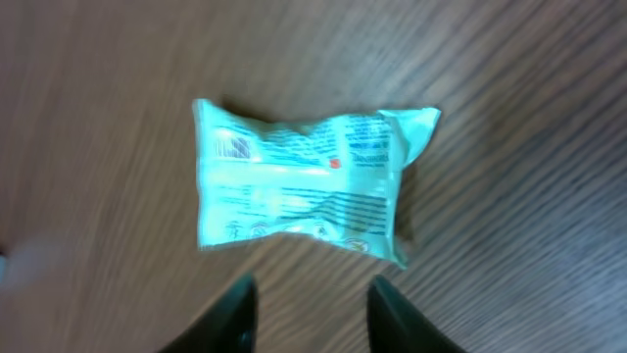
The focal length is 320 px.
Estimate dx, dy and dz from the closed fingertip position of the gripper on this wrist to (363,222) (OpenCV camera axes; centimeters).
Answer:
(2.8, -1.0, 7.2)

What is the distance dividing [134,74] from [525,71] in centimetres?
23.6

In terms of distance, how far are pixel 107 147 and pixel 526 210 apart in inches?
11.26

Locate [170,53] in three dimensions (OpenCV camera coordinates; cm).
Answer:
(-9.1, -8.0, 20.7)

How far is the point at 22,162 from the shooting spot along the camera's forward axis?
0.301 meters

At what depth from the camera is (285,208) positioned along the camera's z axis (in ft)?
0.581

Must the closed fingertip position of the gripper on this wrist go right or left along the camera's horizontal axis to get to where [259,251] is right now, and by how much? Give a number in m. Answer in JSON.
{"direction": "left", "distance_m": 0.035}

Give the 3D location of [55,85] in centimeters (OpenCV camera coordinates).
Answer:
(-20.9, -7.3, 25.8)

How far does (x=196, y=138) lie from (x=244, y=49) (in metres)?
0.068

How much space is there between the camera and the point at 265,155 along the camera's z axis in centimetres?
16.7

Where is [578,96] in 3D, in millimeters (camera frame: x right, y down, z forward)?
(113, -33, 133)

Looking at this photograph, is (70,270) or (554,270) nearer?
(554,270)

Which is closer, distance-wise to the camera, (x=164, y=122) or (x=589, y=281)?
(x=589, y=281)

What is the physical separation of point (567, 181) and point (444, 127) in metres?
0.058

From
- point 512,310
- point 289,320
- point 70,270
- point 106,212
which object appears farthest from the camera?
point 70,270

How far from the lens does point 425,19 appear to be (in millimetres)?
148

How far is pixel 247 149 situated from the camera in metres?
0.169

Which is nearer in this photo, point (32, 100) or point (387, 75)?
point (387, 75)

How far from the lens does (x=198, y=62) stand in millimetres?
200

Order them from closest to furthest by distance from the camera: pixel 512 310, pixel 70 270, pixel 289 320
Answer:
pixel 512 310, pixel 289 320, pixel 70 270

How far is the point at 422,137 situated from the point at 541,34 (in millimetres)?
63

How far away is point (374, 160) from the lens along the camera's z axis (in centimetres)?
15.9

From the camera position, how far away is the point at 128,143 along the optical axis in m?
0.241

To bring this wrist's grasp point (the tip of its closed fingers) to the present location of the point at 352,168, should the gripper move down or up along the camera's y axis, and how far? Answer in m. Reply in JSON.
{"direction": "up", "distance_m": 0.038}

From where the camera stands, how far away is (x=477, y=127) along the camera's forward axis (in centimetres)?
15.0

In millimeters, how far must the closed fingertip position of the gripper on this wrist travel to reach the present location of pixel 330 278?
110

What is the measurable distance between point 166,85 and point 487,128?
0.197m
